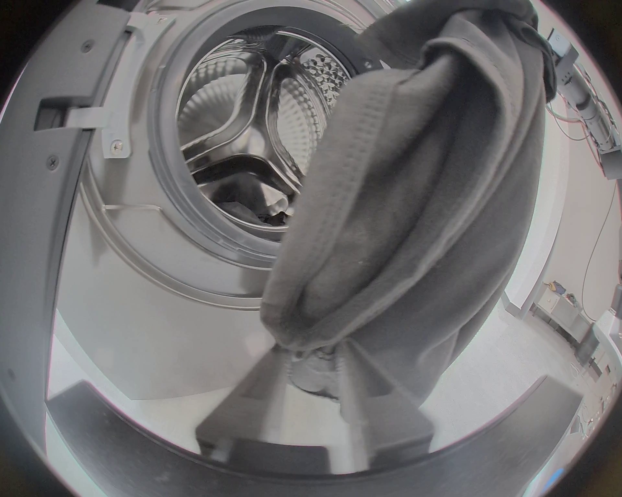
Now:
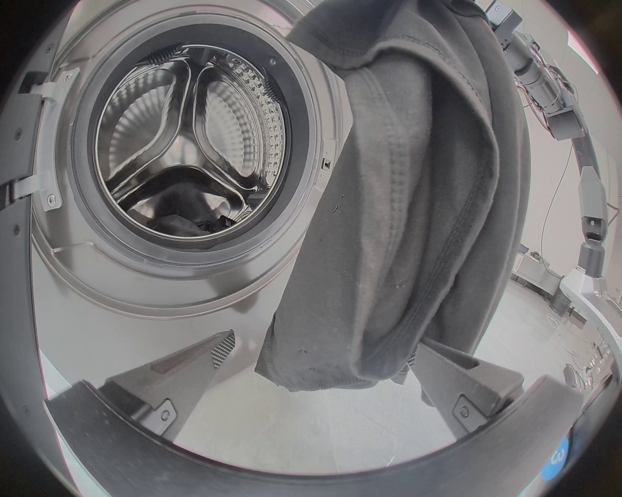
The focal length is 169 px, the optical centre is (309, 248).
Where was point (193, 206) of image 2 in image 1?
[251, 198]
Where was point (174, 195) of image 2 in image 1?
[234, 184]
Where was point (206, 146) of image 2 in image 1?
[276, 140]
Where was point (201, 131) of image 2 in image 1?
[272, 124]
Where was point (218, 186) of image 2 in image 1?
[280, 181]
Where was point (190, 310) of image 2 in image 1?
[250, 303]
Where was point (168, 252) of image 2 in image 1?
[244, 236]
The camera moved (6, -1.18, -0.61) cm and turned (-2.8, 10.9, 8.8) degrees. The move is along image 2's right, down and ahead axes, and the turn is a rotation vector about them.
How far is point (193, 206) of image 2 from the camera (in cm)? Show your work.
In image 1: (251, 198)
Lens distortion: too large to triangulate
Depth ≈ 38.4 cm
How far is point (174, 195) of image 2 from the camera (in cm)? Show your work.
In image 1: (234, 184)
Lens distortion: too large to triangulate
Depth ≈ 33.8 cm
